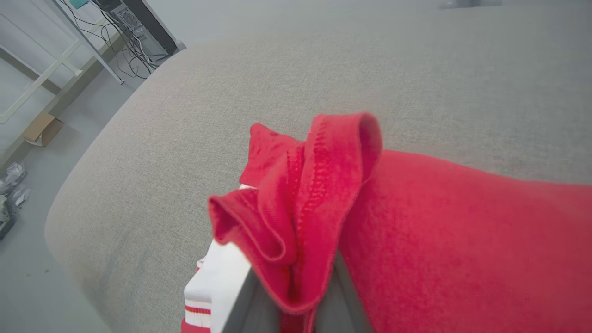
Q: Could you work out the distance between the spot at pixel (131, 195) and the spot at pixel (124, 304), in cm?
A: 13.4 cm
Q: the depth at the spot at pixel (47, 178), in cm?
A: 122.5 cm
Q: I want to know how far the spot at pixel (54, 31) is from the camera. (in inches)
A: 55.5 in
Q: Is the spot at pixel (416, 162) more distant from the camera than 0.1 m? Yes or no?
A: yes
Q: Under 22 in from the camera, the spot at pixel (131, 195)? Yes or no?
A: yes
